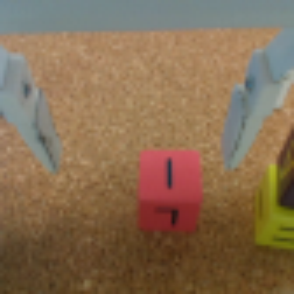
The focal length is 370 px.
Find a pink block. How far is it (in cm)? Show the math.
Position in the image: (169, 183)
Edges: (171, 152), (171, 229)
Size in the image = 229 - 152 = 77 px
Actual size ≈ 4.4 cm
Depth = focal length × actual size / size in the image = 370 × 4.4 / 77 = 21.1 cm
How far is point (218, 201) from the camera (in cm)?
23.4
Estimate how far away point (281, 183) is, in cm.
19.0
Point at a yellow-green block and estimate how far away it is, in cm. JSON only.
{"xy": [274, 222], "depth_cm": 19.1}
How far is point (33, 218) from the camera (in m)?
0.224
